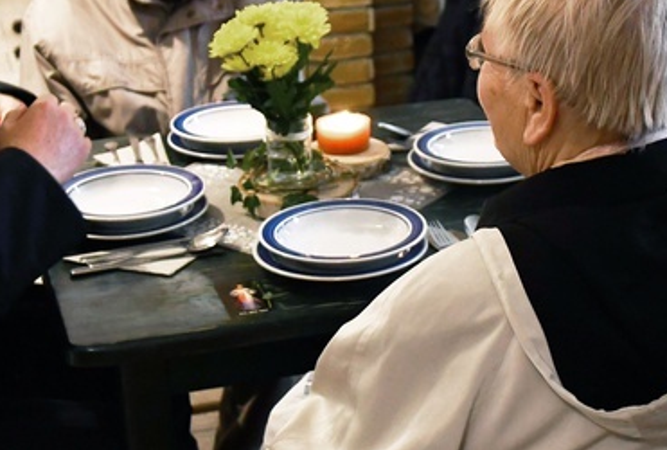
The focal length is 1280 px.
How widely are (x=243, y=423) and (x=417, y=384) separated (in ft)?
3.90

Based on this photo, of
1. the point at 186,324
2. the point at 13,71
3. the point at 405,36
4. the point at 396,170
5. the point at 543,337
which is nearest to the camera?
the point at 543,337

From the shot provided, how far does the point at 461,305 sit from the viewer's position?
1.30m

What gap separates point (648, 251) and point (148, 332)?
2.13ft

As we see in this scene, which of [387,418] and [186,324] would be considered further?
[186,324]

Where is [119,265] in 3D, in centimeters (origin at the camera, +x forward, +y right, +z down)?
(183, -31, 6)

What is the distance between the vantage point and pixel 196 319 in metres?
1.67

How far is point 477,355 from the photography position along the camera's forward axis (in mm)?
1301

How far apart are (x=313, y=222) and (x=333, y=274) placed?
0.59 feet

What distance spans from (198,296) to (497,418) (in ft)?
1.84

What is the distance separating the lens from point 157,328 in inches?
64.7

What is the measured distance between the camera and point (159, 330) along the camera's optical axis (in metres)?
1.64

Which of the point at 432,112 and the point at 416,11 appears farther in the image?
the point at 416,11

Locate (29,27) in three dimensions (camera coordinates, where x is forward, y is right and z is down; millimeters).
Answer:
(2711, -644, -417)

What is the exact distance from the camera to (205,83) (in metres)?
2.77

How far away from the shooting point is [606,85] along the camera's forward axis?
1370 millimetres

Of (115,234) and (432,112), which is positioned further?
(432,112)

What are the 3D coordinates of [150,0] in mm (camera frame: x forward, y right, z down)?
(2711, -388, -474)

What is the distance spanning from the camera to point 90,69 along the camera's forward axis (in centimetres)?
269

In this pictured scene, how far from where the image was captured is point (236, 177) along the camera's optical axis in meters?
2.19

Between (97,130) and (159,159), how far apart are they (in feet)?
1.64

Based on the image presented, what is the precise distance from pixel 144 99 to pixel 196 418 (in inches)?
29.3

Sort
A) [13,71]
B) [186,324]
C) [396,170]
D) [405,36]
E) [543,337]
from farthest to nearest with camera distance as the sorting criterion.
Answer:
[13,71] → [405,36] → [396,170] → [186,324] → [543,337]
